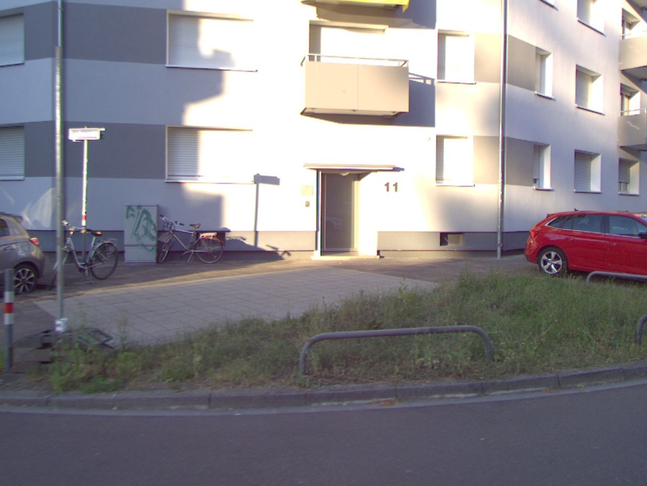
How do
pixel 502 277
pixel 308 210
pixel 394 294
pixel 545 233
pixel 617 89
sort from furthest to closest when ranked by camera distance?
1. pixel 617 89
2. pixel 308 210
3. pixel 545 233
4. pixel 502 277
5. pixel 394 294

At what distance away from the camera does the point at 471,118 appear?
14.8m

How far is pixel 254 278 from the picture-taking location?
10628 millimetres

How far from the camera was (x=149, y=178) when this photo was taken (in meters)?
13.2

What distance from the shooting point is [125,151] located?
13044 millimetres

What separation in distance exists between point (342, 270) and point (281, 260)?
2.31 meters

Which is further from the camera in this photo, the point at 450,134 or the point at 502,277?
the point at 450,134

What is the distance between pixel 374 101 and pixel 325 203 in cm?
327

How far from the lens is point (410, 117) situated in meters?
14.5

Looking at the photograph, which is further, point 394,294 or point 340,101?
point 340,101

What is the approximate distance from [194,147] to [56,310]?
6.87m

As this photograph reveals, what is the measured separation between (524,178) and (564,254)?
448cm

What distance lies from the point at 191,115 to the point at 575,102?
12.6 m

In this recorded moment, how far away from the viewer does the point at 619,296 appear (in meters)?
8.27

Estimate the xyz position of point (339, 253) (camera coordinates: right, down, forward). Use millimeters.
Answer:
(416, 275, 14501)

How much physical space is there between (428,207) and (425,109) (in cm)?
258

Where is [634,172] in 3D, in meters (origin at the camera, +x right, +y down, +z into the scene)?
(12.87, -2.80, 22.35)

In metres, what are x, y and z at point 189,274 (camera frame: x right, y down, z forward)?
(-2.81, 0.62, 11.13)

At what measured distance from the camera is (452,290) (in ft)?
28.9

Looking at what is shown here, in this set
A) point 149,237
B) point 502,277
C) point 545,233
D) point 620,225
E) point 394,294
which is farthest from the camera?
point 149,237

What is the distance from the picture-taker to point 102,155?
13.0 m

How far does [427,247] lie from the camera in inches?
587

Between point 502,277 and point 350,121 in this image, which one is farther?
point 350,121
